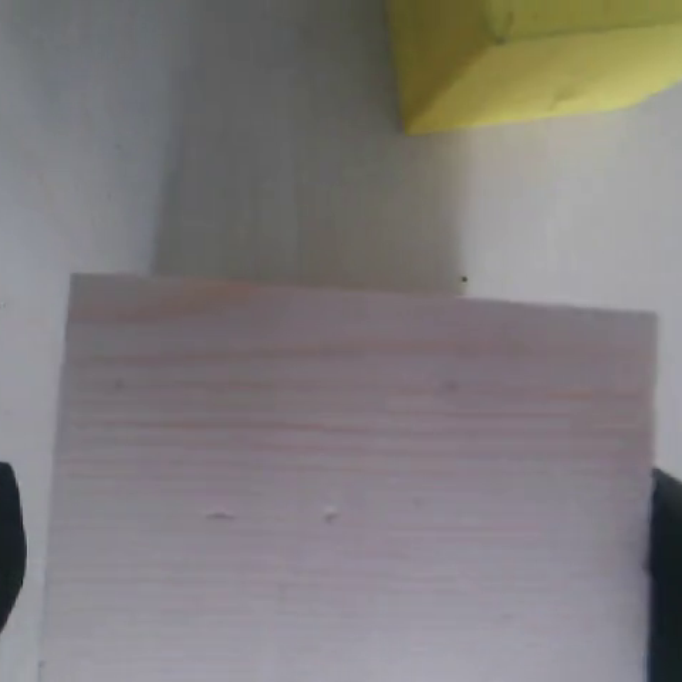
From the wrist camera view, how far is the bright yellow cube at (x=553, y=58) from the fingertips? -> 4 inches
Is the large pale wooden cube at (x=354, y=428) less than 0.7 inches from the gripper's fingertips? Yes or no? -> No
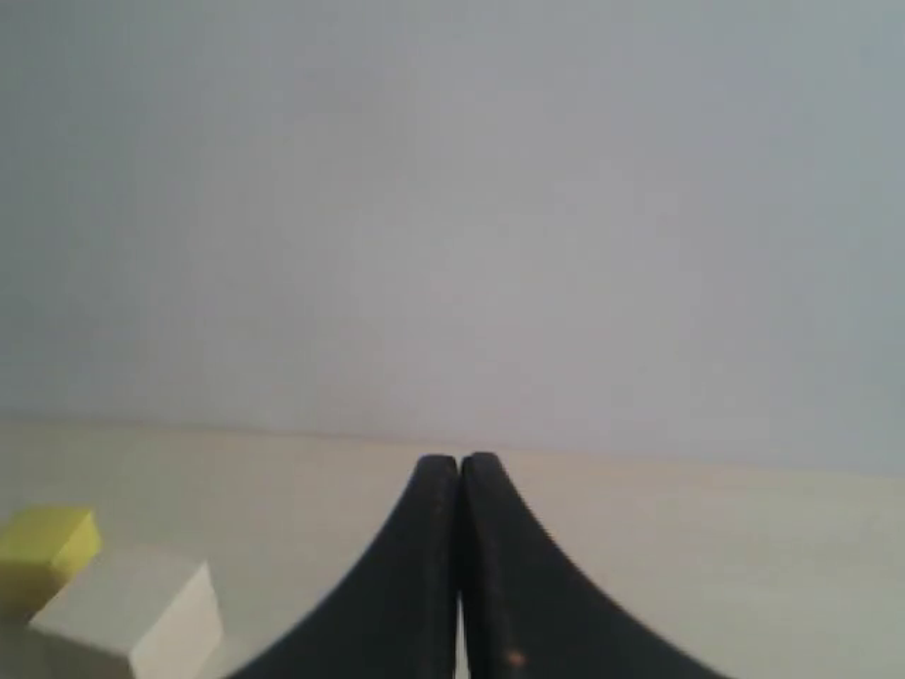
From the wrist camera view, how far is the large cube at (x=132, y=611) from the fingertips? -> 16 inches
